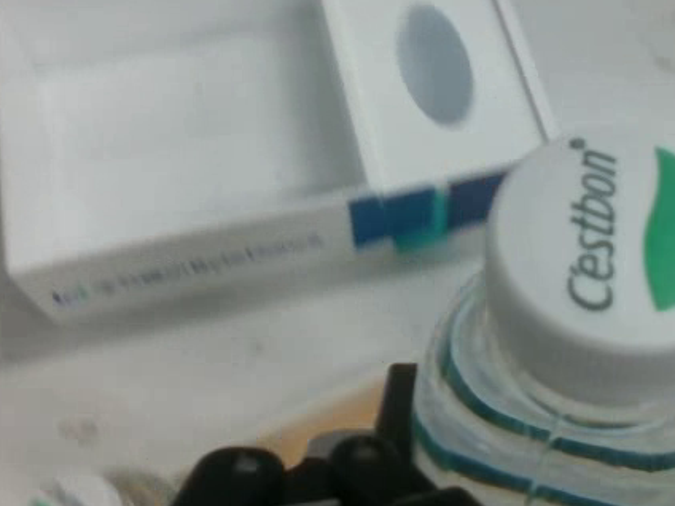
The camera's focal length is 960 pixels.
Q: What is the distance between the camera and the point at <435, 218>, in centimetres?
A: 55.3 centimetres.
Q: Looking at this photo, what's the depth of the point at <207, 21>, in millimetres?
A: 654 millimetres.
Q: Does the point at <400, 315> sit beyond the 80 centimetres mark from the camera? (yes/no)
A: No.
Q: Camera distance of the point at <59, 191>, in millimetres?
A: 619 millimetres.
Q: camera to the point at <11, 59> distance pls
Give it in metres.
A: 0.620 metres.
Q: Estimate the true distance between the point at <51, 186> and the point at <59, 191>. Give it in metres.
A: 0.006 metres.
